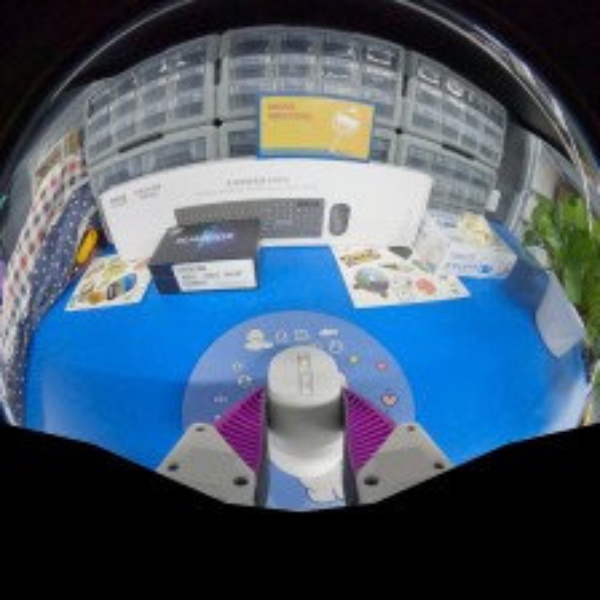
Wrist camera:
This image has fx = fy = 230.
Which is farther out, the surface at <379, 470> or the surface at <162, 210>?
=> surface at <162, 210>
Does the surface at <448, 127> lie farther from the camera than the surface at <443, 370>? Write 1 for yes and 0 for no.
=> 1
Find the distance between the surface at <349, 285> and the camera. (Unit: m)
=> 0.304
